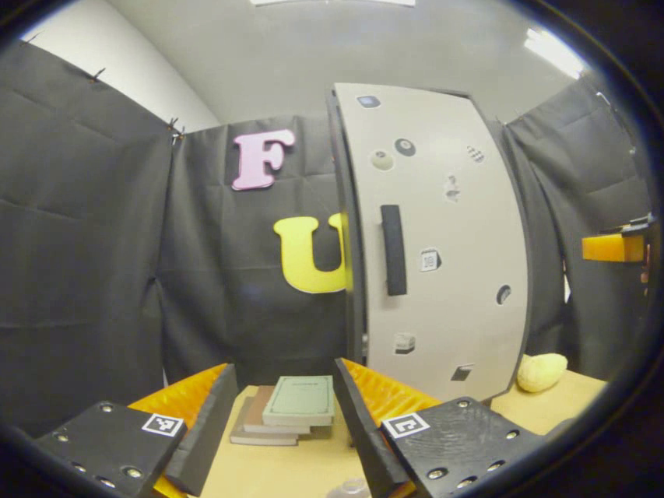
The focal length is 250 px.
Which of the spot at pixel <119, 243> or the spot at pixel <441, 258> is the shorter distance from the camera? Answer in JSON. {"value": "spot at pixel <441, 258>"}
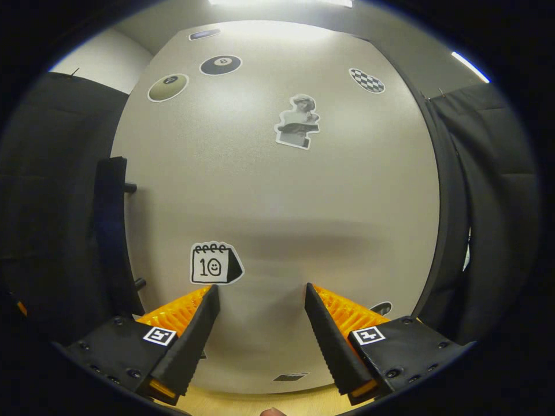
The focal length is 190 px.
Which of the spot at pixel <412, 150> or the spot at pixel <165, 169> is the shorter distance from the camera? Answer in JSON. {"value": "spot at pixel <165, 169>"}
